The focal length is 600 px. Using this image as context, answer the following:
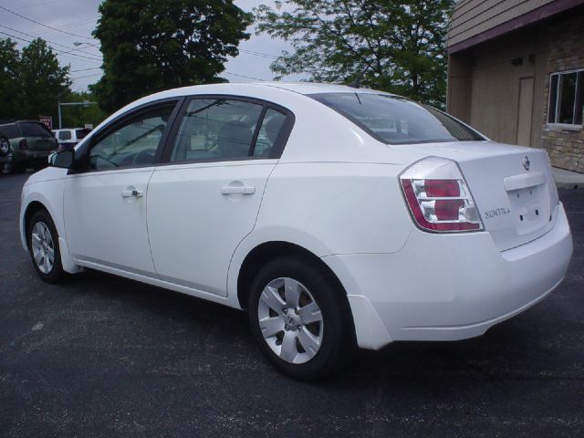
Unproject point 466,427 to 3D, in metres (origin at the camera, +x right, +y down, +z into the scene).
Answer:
(0.79, 0.94, 2.73)

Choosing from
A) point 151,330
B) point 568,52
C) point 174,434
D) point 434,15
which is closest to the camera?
point 174,434

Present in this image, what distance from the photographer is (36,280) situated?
5.43 metres

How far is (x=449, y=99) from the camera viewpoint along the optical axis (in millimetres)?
19016

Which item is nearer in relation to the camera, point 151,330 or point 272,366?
point 272,366

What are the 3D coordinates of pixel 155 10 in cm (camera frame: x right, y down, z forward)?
(-843, -1288, 3728)

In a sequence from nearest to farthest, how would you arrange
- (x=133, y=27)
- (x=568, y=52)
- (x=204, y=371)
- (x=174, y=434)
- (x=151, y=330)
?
(x=174, y=434) → (x=204, y=371) → (x=151, y=330) → (x=568, y=52) → (x=133, y=27)

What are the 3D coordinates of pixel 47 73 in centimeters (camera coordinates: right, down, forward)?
(-2582, -1540, 6384)

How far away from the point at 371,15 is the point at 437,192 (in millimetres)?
21119

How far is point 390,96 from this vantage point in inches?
161

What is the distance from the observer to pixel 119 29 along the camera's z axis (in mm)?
37188

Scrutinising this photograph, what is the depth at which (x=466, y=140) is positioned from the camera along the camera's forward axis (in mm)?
3629

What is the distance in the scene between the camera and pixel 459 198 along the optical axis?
278cm

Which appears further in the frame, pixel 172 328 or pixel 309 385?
pixel 172 328

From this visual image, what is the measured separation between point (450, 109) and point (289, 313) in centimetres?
1735

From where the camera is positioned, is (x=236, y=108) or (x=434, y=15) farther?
(x=434, y=15)

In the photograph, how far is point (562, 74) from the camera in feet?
43.0

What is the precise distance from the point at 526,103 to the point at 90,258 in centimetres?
1346

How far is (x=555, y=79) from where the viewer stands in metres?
13.5

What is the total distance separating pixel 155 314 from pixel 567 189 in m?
8.63

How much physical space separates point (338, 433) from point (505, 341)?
1545 millimetres

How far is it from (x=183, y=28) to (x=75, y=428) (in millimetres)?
38980

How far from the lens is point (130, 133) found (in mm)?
4402
